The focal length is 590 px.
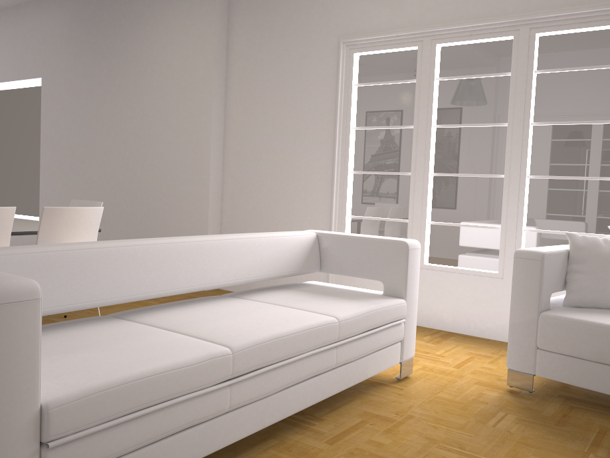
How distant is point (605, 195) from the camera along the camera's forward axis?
4199mm

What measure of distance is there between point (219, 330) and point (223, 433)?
410 millimetres

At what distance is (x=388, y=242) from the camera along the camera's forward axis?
352cm

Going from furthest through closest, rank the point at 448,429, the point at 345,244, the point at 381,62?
the point at 381,62
the point at 345,244
the point at 448,429

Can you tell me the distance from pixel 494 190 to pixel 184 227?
3339mm

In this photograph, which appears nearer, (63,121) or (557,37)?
(557,37)

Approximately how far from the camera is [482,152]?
4716mm

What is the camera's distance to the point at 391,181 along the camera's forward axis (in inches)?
205

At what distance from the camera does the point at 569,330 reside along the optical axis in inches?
125

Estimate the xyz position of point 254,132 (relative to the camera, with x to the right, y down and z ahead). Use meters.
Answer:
(-0.51, -0.99, 6.05)

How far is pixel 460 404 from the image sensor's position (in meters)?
3.19

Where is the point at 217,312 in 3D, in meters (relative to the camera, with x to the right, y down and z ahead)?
(-0.41, 0.39, 2.80)

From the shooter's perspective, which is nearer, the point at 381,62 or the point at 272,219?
the point at 381,62

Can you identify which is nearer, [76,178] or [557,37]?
[557,37]

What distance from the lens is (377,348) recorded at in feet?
10.6

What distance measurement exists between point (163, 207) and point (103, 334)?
4423 millimetres

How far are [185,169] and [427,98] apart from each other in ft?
9.14

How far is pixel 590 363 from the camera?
10.2 ft

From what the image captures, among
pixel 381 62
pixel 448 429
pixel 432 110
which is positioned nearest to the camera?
pixel 448 429

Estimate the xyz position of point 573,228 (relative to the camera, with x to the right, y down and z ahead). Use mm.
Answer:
(1987, -5, 4332)

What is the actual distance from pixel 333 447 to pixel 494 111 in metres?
3.11

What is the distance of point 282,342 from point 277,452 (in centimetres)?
48

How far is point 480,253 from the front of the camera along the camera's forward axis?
4750mm
